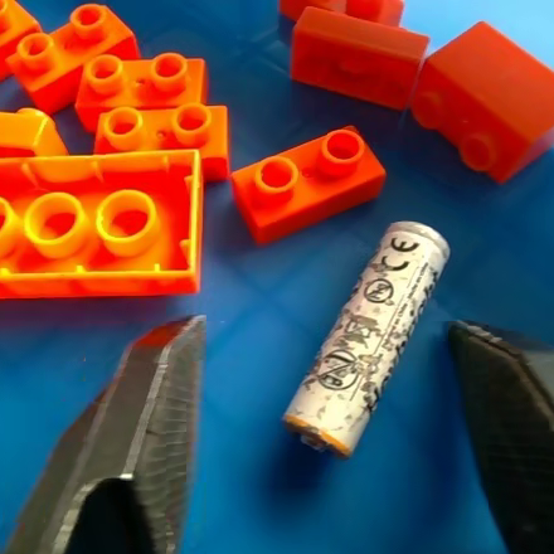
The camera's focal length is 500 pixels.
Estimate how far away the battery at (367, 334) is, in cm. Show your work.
Actual size ≈ 1.3 cm
Opposite edges: (337, 319), (401, 351)
Size in pixels = √((401 - 337)² + (351 - 319)²) = 72 px
Distance = focal length × actual size / size in pixels = 500 × 1.3 / 72 = 9.0 cm
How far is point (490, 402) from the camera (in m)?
0.079
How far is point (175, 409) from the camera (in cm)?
8.0
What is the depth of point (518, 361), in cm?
7.3
